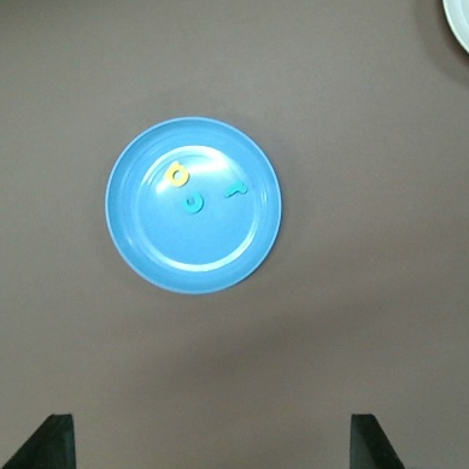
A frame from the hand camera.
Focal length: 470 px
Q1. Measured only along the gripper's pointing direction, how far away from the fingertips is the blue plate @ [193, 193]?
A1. 384 millimetres

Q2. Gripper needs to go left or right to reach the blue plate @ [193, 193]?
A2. left

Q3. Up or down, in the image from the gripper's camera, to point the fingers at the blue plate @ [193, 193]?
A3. up

